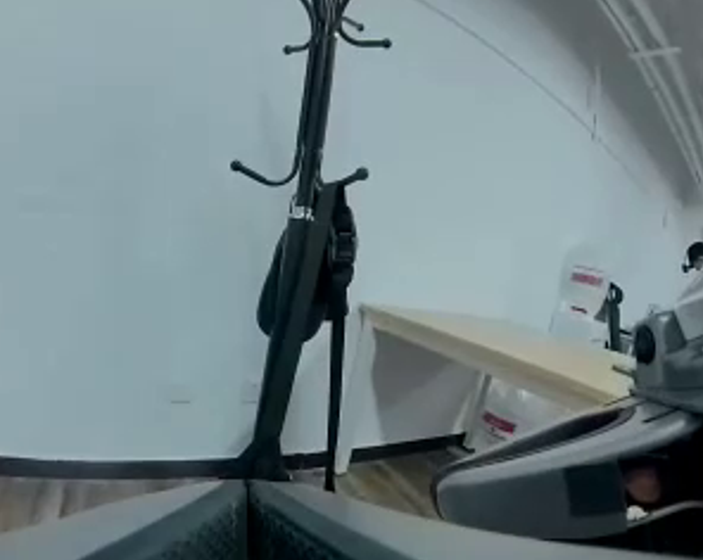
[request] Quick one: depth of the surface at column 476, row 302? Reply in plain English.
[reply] The surface at column 476, row 302 is at a depth of 1938 millimetres.
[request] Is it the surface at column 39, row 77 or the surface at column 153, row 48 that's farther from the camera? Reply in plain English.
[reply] Of the surface at column 39, row 77 and the surface at column 153, row 48, the camera is farther from the surface at column 153, row 48.
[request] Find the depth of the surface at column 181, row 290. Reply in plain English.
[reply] Relative to the camera, the surface at column 181, row 290 sits at a depth of 1092 millimetres.
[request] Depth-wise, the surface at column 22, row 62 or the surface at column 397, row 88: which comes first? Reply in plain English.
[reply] The nearer to the camera, of the surface at column 22, row 62 and the surface at column 397, row 88, is the surface at column 22, row 62.
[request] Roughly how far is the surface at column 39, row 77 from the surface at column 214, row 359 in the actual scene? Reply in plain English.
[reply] Straight-line distance, the surface at column 39, row 77 to the surface at column 214, row 359: 1117 millimetres.
